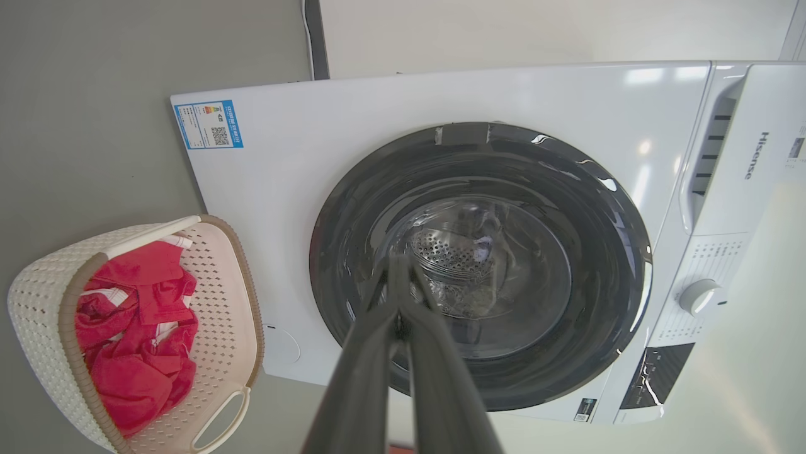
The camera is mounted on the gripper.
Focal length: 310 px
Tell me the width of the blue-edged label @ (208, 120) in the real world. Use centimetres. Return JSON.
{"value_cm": 6.2}
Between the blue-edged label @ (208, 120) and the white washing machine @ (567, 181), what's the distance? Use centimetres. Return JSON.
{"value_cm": 49.5}
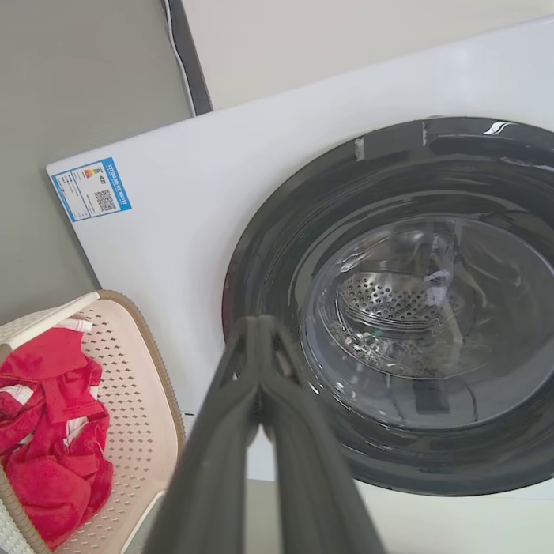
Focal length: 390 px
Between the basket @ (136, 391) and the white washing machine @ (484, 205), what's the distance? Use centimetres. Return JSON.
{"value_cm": 46.8}
